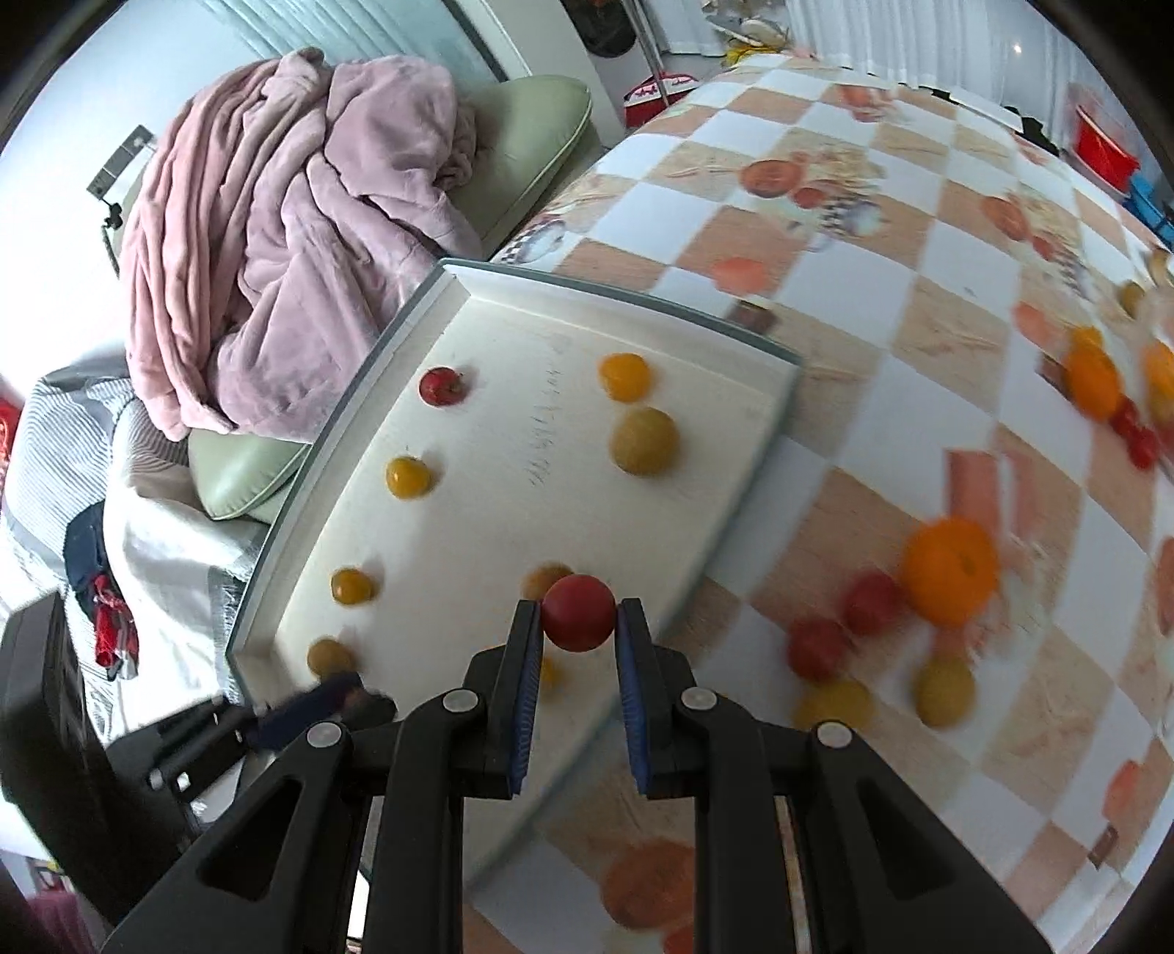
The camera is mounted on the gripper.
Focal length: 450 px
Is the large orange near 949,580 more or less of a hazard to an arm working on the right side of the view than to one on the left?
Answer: more
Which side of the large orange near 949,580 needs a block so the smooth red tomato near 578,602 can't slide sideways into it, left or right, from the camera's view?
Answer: left
